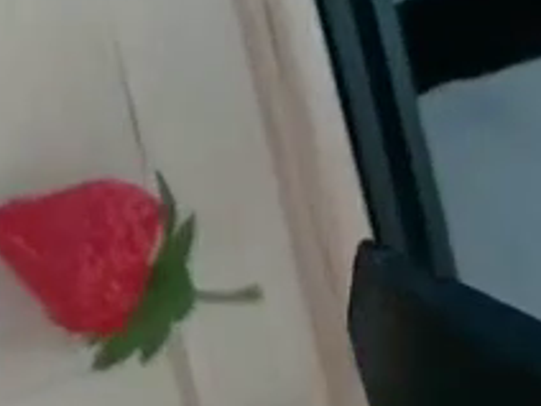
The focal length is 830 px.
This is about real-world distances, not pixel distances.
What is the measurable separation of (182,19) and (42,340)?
81 millimetres

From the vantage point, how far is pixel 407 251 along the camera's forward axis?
226mm

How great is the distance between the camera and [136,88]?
0.188m

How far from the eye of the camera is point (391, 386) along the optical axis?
9.9 centimetres

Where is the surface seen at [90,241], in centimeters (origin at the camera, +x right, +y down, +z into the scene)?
(-3.6, 0.8, 16.1)

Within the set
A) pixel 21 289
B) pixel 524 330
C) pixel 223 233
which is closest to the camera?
pixel 524 330

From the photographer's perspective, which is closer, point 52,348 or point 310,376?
point 52,348

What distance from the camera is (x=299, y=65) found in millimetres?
209

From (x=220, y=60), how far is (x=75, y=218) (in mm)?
58

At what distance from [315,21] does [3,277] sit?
0.099 metres

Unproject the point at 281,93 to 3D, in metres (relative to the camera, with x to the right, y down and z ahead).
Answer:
(0.002, -0.027, 0.207)

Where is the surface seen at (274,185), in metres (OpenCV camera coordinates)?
(0.000, -0.005, 0.207)

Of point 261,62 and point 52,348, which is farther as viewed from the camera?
point 261,62

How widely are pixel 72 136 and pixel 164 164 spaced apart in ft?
0.076

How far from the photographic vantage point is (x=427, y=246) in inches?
8.97

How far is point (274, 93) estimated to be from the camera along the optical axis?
0.206 m

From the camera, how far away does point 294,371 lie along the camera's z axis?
0.696ft

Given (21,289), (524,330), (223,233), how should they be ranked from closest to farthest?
(524,330), (21,289), (223,233)

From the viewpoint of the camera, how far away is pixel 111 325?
0.170m

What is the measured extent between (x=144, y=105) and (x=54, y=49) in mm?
25

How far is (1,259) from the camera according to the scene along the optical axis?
17.1cm

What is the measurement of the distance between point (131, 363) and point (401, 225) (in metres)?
0.079

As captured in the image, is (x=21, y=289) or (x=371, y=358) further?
(x=21, y=289)
